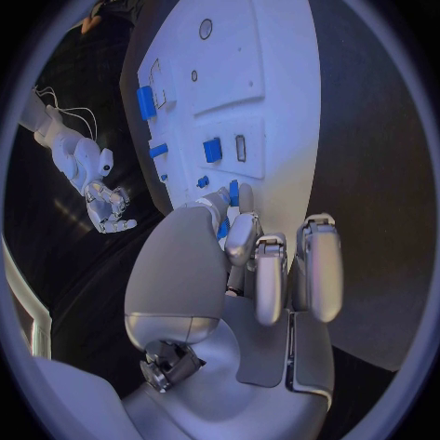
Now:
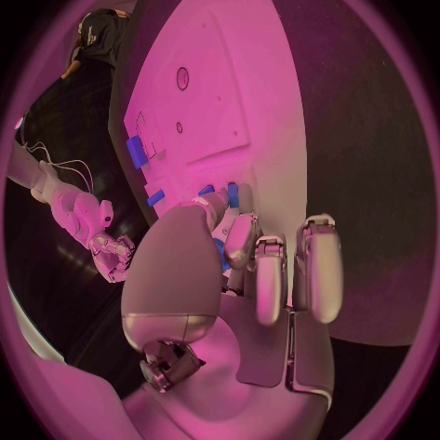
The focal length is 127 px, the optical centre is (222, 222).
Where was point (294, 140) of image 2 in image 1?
[309, 101]
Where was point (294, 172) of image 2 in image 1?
[305, 135]
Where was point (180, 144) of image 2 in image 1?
[192, 93]
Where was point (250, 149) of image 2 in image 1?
[264, 104]
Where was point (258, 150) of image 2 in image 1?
[271, 106]
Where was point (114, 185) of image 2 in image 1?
[118, 142]
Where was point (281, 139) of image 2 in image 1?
[296, 98]
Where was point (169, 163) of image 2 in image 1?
[178, 114]
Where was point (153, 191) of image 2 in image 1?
[156, 144]
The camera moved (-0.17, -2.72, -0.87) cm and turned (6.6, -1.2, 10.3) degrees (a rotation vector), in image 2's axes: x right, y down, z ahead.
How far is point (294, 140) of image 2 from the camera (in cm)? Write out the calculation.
Match in image 1: (309, 101)
Lens distortion: too large to triangulate
Depth ≈ 8.8 cm
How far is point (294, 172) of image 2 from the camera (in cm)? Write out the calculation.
Match in image 1: (305, 135)
Lens distortion: too large to triangulate
Depth ≈ 10.3 cm
